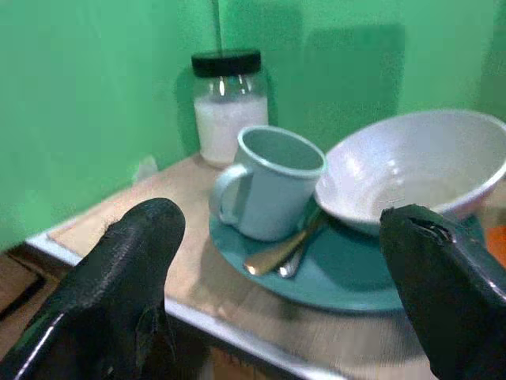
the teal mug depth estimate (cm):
23
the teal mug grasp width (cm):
7
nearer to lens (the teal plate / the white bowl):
teal plate
